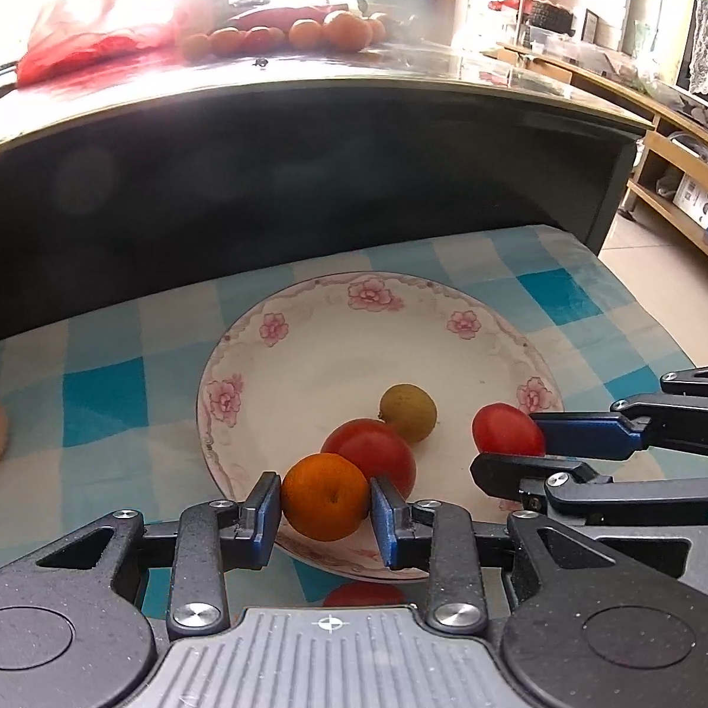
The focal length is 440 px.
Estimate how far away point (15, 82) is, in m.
0.42
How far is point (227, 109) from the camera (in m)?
0.21
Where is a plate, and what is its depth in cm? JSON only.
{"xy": [312, 360], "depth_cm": 25.4}
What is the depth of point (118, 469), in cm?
21.5
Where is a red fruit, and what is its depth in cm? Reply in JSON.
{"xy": [368, 443], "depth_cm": 18.0}
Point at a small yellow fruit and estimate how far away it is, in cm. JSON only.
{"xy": [408, 408], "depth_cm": 21.3}
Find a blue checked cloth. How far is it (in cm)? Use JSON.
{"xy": [99, 389], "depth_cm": 24.7}
